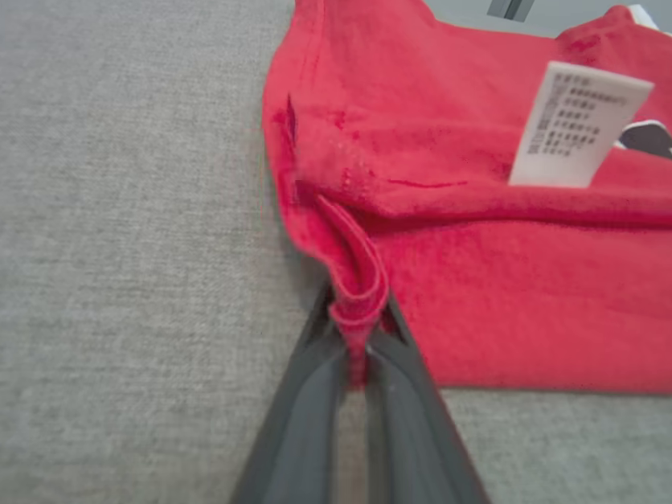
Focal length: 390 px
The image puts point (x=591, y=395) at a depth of 9 cm.
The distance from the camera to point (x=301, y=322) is 9 cm.
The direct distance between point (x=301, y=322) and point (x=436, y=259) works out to 4 cm.
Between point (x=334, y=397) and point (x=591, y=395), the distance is 7 cm.
